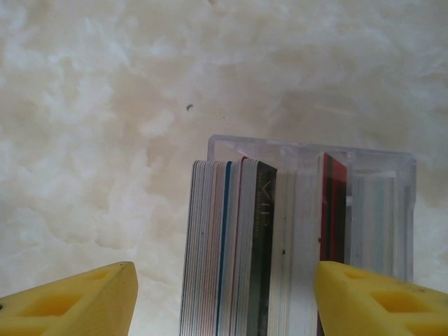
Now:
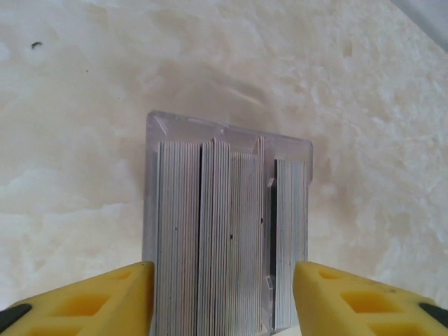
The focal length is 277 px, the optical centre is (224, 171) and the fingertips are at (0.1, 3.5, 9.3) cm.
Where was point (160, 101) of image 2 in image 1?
[285, 130]
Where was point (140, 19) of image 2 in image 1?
[262, 63]
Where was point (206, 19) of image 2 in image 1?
[325, 43]
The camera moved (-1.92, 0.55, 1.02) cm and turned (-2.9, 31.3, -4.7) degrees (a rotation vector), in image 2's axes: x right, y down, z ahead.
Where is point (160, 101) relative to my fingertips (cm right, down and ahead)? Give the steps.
Same point in image 1: (285, 130)
Lens distortion: small
Without the rotation = (285, 130) rotated by (2.9, -31.3, 4.7) degrees = (133, 113)
Shift in x = 133 - 160 = -27 px
Pixels from centre = 133 - 224 = -91 px
Depth = (focal length * move right - pixels from centre * move ahead) / shift = (277 * (-1.92) - (-91) * 1.02) / (-27) = (-531.84 - (-92.82)) / (-27) = -439.02 / (-27) = 16.3 cm
Right of the camera = (x - centre x) * depth / focal length = (160 - 224) * 16.3 / 277 = -3.8 cm
Down from the camera = (y - centre y) * depth / focal length = (101 - 171) * 16.3 / 277 = -4.1 cm
From the fingertips = (right, down, depth) - fingertips = (-3.8, -4.1, 16.3) - (0.1, 3.5, 9.3) = (-3.9, -7.6, 7.0) cm
Between the fingers? no
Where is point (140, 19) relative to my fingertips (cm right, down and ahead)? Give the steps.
Same point in image 1: (262, 63)
Lens distortion: small
Without the rotation = (262, 63) rotated by (2.9, -31.3, 4.7) degrees = (114, 35)
Shift in x = 114 - 140 = -26 px
Pixels from centre = 114 - 224 = -110 px
Depth = (focal length * move right - pixels from centre * move ahead) / shift = (277 * (-1.92) - (-110) * 1.02) / (-26) = (-531.84 - (-112.2)) / (-26) = -419.64 / (-26) = 16.1 cm
Right of the camera = (x - centre x) * depth / focal length = (140 - 224) * 16.1 / 277 = -4.9 cm
Down from the camera = (y - centre y) * depth / focal length = (19 - 171) * 16.1 / 277 = -8.8 cm
From the fingertips = (right, down, depth) - fingertips = (-4.9, -8.8, 16.1) - (0.1, 3.5, 9.3) = (-5.0, -12.3, 6.8) cm
Between the fingers? no
